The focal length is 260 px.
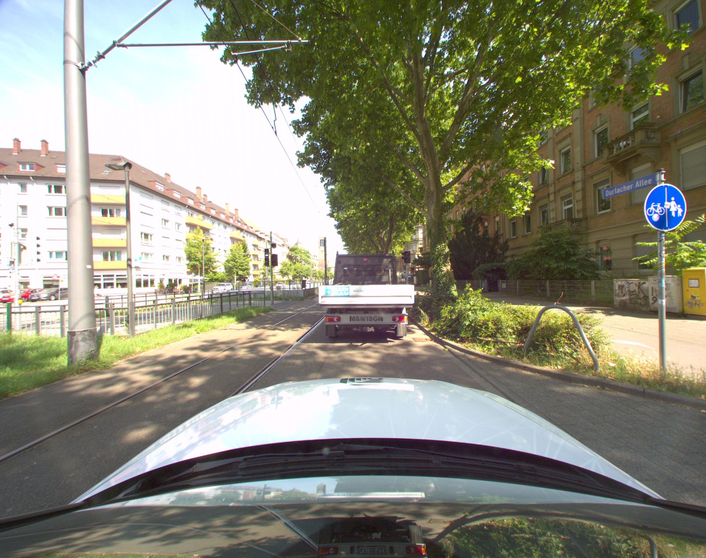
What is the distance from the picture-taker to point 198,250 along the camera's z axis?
1410 inches

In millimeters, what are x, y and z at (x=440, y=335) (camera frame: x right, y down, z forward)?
(2036, 1418, 6525)

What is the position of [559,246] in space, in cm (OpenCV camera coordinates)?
(968, -148, 1269)

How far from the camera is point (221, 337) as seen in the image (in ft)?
23.0

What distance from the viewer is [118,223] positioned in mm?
34976

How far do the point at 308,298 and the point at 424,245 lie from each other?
47730 millimetres

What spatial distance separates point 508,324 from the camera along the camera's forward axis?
17.7 feet

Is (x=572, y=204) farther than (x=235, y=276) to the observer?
No

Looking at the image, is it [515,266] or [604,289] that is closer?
[604,289]

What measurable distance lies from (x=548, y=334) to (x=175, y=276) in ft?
152

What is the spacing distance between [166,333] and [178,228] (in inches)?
1907

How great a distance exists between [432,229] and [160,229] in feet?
151

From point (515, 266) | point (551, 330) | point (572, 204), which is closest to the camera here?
point (551, 330)

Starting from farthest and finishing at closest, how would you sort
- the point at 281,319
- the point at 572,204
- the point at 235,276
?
the point at 235,276
the point at 572,204
the point at 281,319

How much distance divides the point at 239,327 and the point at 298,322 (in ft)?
6.32

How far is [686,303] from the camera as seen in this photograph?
282 inches

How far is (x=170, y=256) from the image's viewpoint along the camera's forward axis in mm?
43356

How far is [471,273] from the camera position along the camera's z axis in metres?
26.6

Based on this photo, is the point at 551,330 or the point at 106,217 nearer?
the point at 551,330

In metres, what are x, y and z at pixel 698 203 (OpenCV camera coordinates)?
(15.40, -3.28, 11.96)

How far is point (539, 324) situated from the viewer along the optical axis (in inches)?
189

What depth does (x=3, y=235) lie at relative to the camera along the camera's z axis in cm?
3314

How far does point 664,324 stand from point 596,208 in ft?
46.3
